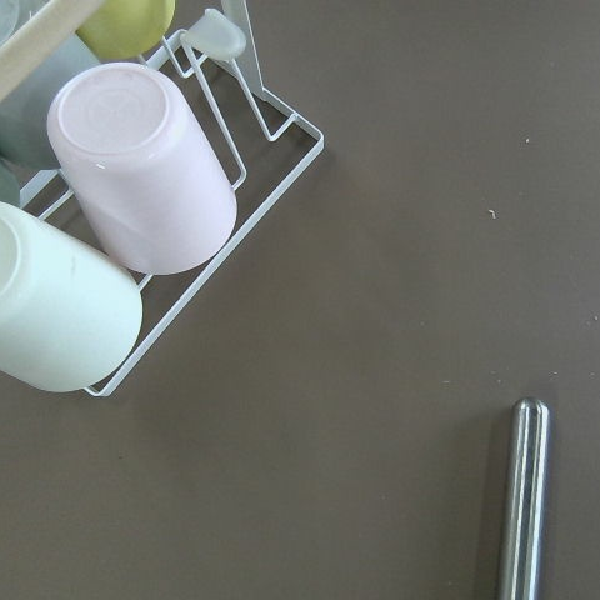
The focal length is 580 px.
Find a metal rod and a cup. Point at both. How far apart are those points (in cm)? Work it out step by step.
Metal rod: pixel (518, 578), depth ≈ 35.5 cm
Cup: pixel (49, 311), depth ≈ 23.9 cm
Gap across the image ≈ 27.8 cm
Depth gap = 35.5 − 23.9 = 11.6 cm
Straight-line distance = √(gap across the image² + depth gap²) = √(27.8² + 11.6²) = 30.1 cm
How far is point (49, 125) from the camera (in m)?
0.24
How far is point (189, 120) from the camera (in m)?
0.25
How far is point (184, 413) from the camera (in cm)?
37.3
